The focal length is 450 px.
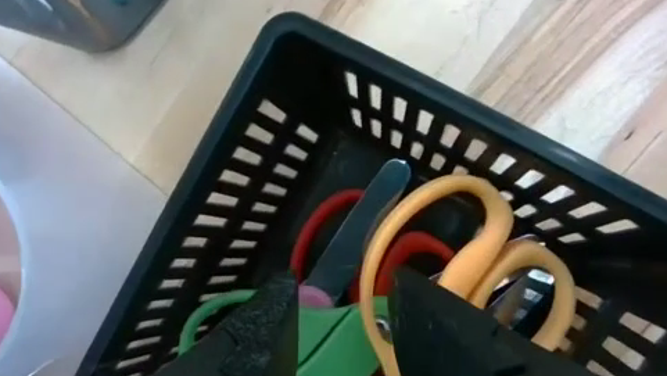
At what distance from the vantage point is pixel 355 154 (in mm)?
150

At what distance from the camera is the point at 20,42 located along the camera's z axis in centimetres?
18.1

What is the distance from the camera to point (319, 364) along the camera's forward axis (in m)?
0.112

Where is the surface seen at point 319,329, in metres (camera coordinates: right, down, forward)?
(-0.004, 0.037, 0.116)

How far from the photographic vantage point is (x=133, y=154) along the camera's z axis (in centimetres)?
16.8

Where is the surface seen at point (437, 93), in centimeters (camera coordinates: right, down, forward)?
(2.1, -1.9, 9.4)

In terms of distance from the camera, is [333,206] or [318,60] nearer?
[318,60]

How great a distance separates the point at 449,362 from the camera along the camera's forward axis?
71 millimetres

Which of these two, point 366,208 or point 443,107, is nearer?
point 443,107

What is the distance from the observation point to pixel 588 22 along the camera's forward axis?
0.139m

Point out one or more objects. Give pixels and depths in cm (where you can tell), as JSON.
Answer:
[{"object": "white tray", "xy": [47, 174]}, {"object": "black basket", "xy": [258, 147], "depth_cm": 11.7}]

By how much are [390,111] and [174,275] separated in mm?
69

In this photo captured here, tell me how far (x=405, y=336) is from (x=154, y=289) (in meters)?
0.062

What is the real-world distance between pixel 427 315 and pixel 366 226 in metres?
0.049

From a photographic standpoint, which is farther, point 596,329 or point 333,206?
point 333,206

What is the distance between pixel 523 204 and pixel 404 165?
1.29 inches

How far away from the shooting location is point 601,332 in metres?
0.108

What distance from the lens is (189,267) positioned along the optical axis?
0.118 metres
